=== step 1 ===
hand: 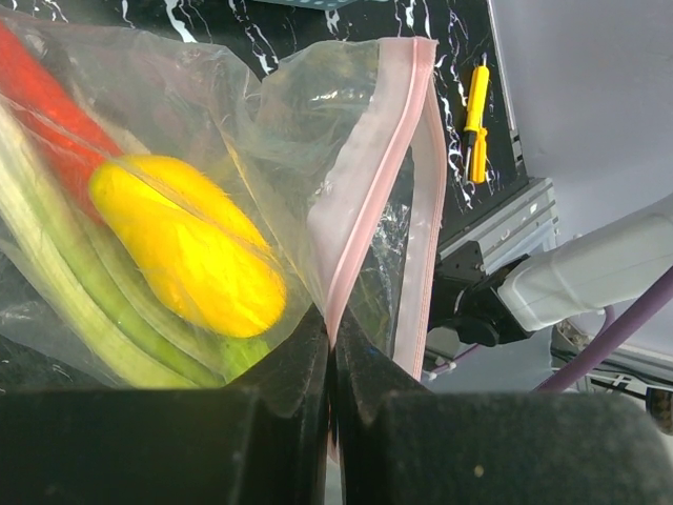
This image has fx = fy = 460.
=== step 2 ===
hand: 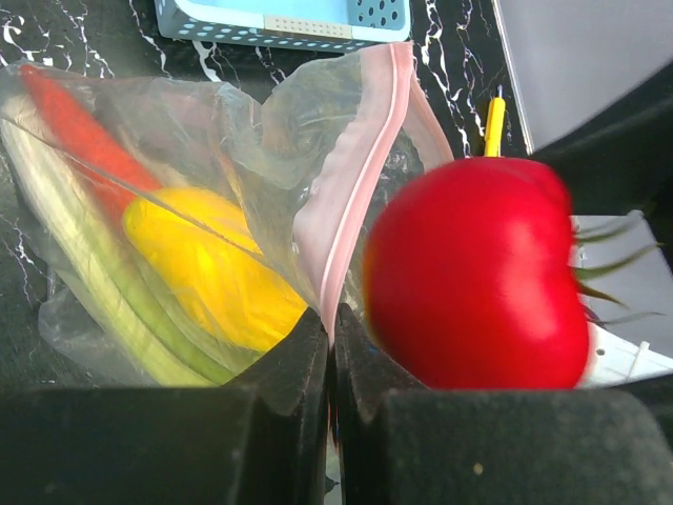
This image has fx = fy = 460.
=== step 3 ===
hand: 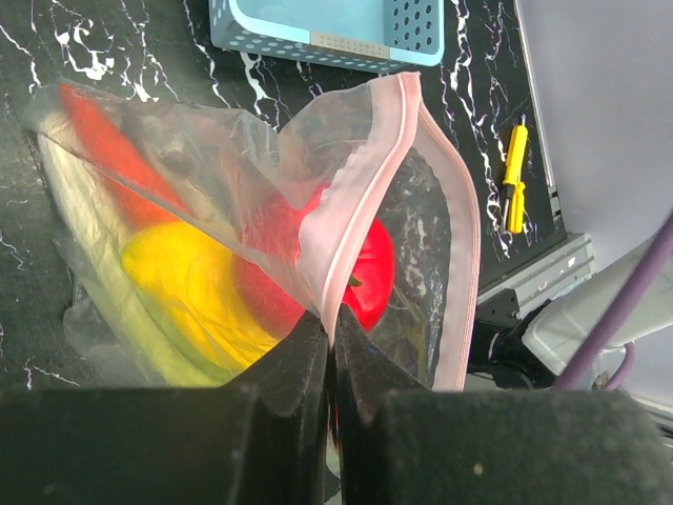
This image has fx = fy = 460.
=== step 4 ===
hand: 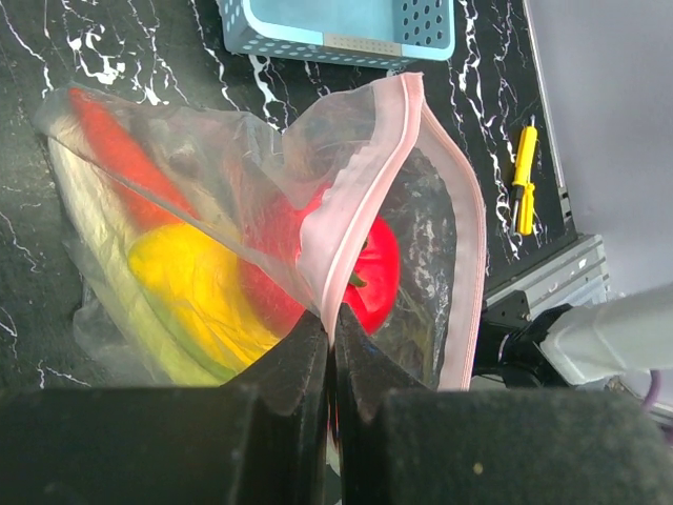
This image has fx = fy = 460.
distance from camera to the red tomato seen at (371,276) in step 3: 20.9 centimeters
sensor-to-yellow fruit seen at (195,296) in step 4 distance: 25.2 centimeters
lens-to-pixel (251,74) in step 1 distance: 39.4 centimeters
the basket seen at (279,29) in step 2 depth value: 34.4 centimeters
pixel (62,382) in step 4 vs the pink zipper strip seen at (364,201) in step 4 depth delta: 23.2 centimeters
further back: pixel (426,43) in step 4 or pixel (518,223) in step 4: pixel (518,223) in step 4
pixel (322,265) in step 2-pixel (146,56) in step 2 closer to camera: pixel (322,265) in step 2
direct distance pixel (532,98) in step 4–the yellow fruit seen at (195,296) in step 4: 55.7 centimeters
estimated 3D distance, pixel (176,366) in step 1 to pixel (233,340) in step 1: 4.5 centimeters
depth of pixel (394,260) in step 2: 12.6 centimeters
